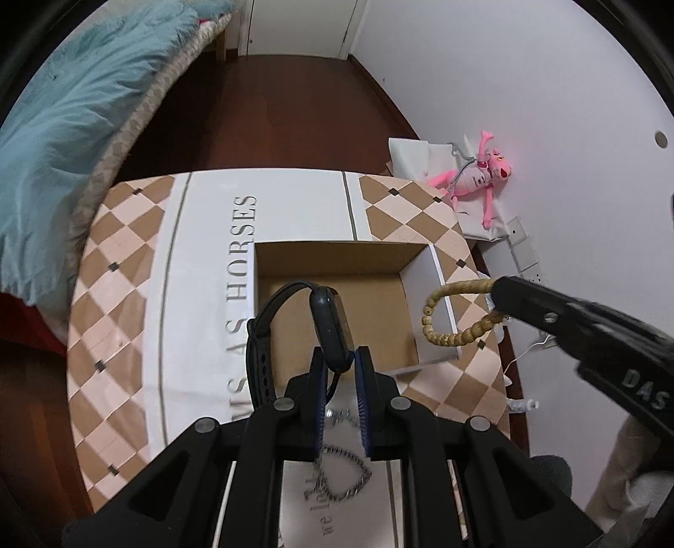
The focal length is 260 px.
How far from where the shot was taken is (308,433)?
2.62 inches

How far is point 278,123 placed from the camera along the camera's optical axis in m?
1.05

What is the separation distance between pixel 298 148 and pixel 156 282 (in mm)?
970

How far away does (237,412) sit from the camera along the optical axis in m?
0.21

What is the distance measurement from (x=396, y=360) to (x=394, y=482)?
14.1 centimetres

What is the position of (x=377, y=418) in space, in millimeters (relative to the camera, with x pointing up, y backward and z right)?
(-40, -71, 12)

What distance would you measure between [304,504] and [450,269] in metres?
0.34

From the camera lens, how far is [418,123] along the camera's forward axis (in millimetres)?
1082

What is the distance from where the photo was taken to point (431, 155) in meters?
0.84

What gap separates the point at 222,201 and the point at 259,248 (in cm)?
13.4

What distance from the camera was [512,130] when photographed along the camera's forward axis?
60.5 cm

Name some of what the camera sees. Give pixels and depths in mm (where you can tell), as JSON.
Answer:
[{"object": "black smartwatch", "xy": [328, 325], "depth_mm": 107}, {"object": "open cardboard box", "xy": [435, 270], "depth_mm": 245}, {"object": "silver chain bracelet", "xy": [341, 483]}, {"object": "table", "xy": [126, 261], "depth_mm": 233}]

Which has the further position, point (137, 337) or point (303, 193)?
point (303, 193)

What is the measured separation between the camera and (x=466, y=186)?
2.458ft

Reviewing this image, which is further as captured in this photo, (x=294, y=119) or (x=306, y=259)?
(x=294, y=119)

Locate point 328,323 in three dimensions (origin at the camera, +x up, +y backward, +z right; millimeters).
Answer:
(-15, -107, -4)

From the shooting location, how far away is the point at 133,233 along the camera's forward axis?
247 mm

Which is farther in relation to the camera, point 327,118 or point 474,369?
point 327,118
